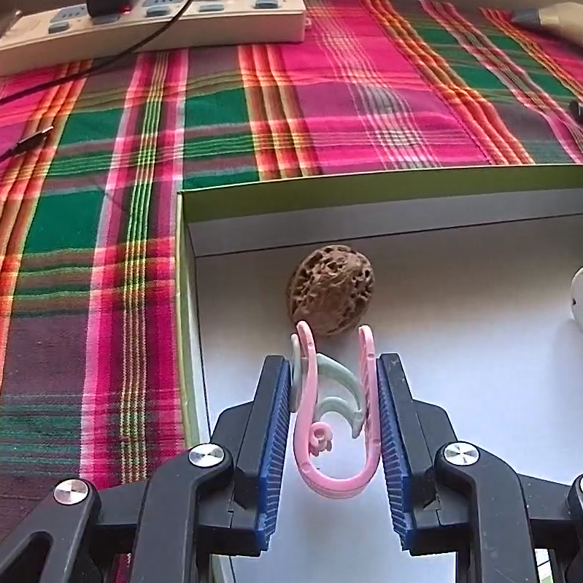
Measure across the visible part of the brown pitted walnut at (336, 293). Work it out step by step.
Real size ≈ 2.6 cm
Opposite edges: (296, 268), (364, 311)
Size in pixels = √((364 - 296)² + (311 - 268)²) = 80 px
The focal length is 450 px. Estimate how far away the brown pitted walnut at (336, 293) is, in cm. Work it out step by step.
Distance = focal length · real size / size in pixels = 450 · 2.6 / 80 = 14.6 cm
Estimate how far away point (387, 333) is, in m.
0.159
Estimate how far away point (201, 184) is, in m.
0.201
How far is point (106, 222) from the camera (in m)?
0.182
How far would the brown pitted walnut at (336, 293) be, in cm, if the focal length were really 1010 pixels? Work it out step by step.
Distance = focal length · real size / size in pixels = 1010 · 2.6 / 80 = 32.8 cm
